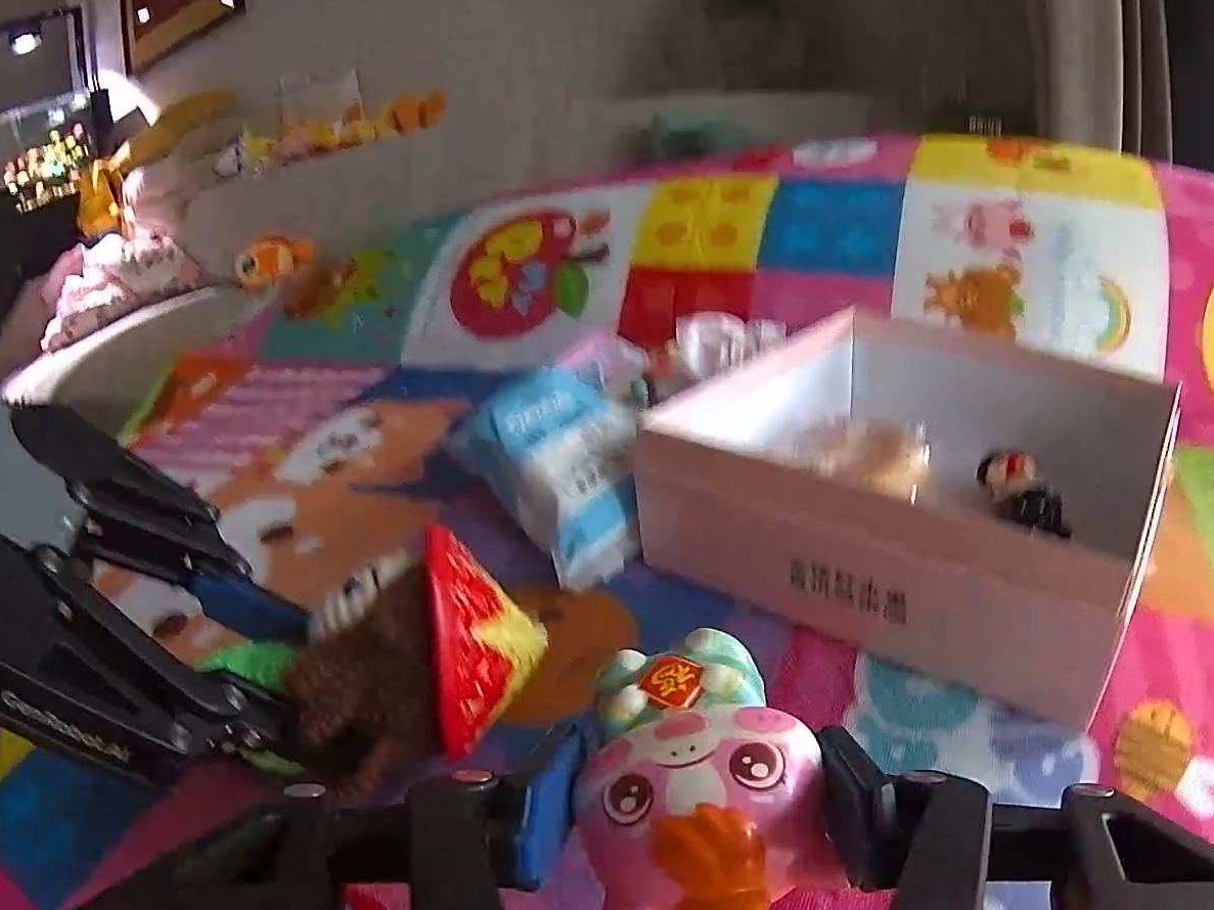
Input: I'm curious how wide the blue packet is.
[A] 7.3 centimetres [B] 11.6 centimetres [C] 4.5 centimetres
Output: A
Input: I'm wondering how far the cardboard box at x=932, y=583 is from the small pink toy at x=699, y=809.
[A] 16.8 centimetres [B] 7.7 centimetres
Output: A
